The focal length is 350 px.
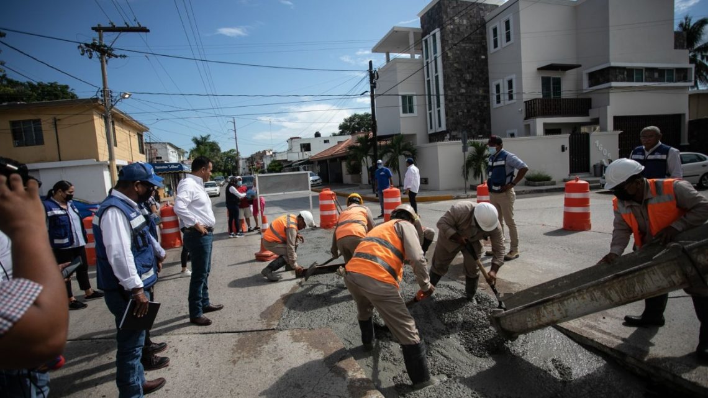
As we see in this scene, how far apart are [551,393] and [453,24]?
986 inches

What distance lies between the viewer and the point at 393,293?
9.10 ft

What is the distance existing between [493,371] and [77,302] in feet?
18.0

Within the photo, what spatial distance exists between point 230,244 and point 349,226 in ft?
17.5

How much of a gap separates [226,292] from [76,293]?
2733mm

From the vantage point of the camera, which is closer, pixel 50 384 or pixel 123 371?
pixel 123 371

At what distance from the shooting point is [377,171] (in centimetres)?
1174

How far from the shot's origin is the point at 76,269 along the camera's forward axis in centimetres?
504

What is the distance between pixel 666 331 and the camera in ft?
10.8

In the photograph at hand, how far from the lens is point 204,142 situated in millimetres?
61344

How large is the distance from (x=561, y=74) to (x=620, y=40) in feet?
11.1

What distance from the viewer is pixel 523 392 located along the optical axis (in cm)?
285

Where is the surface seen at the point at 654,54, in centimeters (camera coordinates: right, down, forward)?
(1845, -887, 2169)

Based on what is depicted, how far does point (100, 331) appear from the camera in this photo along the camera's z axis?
4.19m

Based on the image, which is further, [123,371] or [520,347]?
[520,347]

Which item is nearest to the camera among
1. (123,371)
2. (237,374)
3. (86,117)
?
(123,371)

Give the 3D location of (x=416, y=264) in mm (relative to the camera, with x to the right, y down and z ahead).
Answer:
(523, 546, 2961)

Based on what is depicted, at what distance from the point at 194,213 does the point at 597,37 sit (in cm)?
2596

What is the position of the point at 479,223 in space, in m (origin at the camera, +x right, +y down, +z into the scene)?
(1.35, 0.26, 3.81)

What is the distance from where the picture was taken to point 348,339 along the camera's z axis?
145 inches

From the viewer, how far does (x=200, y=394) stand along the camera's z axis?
9.36 feet

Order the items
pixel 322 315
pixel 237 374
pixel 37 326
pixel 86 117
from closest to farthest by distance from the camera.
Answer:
1. pixel 37 326
2. pixel 237 374
3. pixel 322 315
4. pixel 86 117

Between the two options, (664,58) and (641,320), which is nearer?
(641,320)
